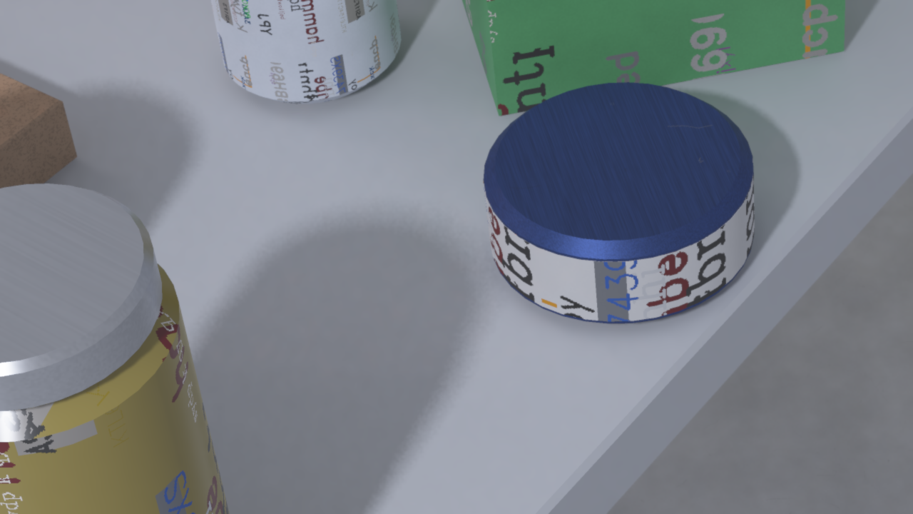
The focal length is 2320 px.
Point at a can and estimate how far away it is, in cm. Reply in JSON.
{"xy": [620, 203], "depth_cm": 71.1}
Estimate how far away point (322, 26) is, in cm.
79.1
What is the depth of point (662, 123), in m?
0.737
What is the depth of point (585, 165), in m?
0.726
